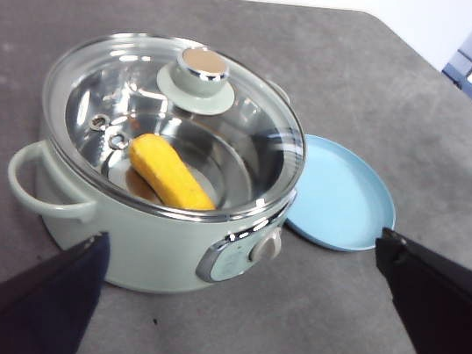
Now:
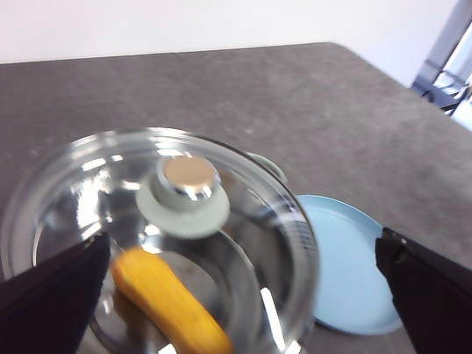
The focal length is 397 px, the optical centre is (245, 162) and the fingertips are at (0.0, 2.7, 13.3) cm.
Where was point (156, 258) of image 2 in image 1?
[167, 144]
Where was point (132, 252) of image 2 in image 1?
[147, 135]
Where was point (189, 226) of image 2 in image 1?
[197, 106]
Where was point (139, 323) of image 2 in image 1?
[146, 195]
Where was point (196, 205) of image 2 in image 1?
[206, 87]
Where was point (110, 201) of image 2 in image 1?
[136, 101]
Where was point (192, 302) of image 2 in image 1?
[191, 180]
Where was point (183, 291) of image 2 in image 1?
[186, 171]
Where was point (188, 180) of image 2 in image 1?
[202, 67]
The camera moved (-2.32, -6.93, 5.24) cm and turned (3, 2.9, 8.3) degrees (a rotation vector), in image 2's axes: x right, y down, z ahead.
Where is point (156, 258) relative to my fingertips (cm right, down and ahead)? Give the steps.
Match in image 1: (167, 144)
Lens distortion: small
Corrected for the turn = (167, 144) rotated by (-3, -2.9, -8.3) degrees = (146, 178)
Shift in y = 178 − 258 = -80 px
Pixels from centre = 178 − 162 = 16 px
Depth = (focal length × move down − pixels from centre × move ahead) / shift = (397 × (-6.93) − 16 × 5.24) / (-80) = (-2751.21 − 83.84) / (-80) = -2835.05 / (-80) = 35.4 cm
Right of the camera = (x − centre x) × depth / focal length = (156 − 245) × 35.4 / 397 = -7.9 cm
Down from the camera = (y − centre y) × depth / focal length = (258 − 162) × 35.4 / 397 = 8.6 cm
Offset = (right, down, depth) − fingertips = (-7.9, 8.6, 35.4) − (0.0, 2.7, 13.3) = (-7.9, 5.9, 22.1) cm
Would the fingertips close on that exact spot? no
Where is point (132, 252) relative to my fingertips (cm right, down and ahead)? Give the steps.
Match in image 1: (147, 135)
Lens distortion: small
Corrected for the turn = (147, 135) rotated by (-3, -2.9, -8.3) degrees = (124, 172)
Shift in y = 172 − 252 = -80 px
Pixels from centre = 172 − 162 = 10 px
Depth = (focal length × move down − pixels from centre × move ahead) / shift = (397 × (-6.93) − 10 × 5.24) / (-80) = (-2751.21 − 52.4) / (-80) = -2803.61 / (-80) = 35.0 cm
Right of the camera = (x − centre x) × depth / focal length = (132 − 245) × 35.0 / 397 = -10.0 cm
Down from the camera = (y − centre y) × depth / focal length = (252 − 162) × 35.0 / 397 = 7.9 cm
Offset = (right, down, depth) − fingertips = (-10.0, 7.9, 35.0) − (0.0, 2.7, 13.3) = (-10.0, 5.2, 21.7) cm
Would the fingertips close on that exact spot? no
